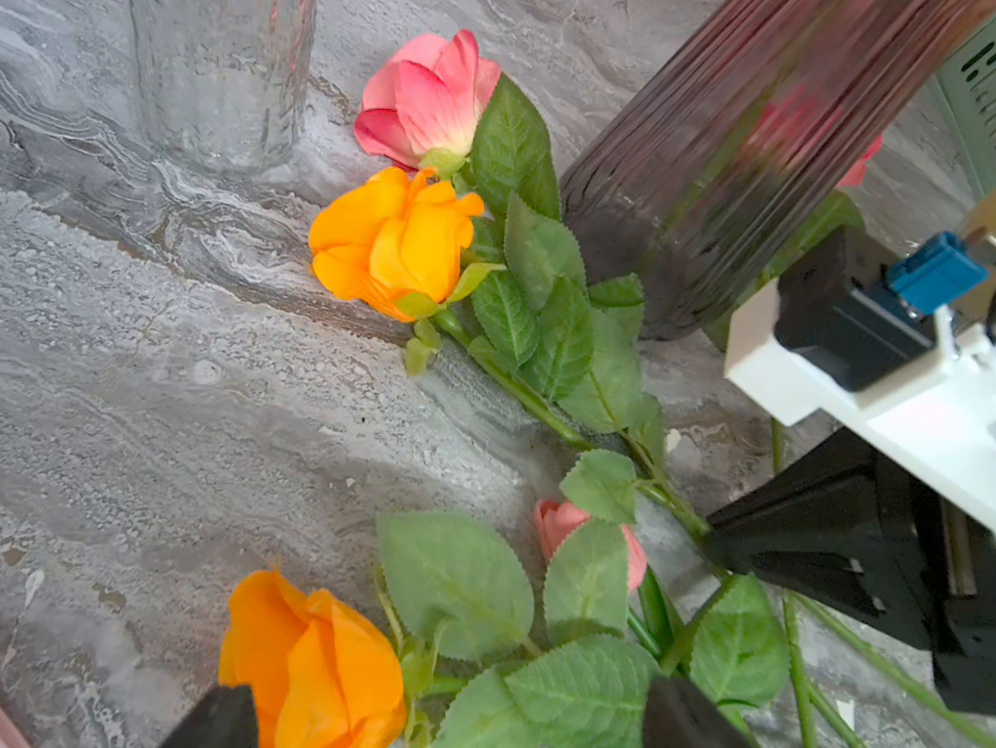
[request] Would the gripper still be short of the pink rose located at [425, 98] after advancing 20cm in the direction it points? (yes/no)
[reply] yes
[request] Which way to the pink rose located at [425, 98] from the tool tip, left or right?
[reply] left
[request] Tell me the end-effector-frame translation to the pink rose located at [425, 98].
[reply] 1.1cm to the left, 5.6cm up, 24.0cm forward
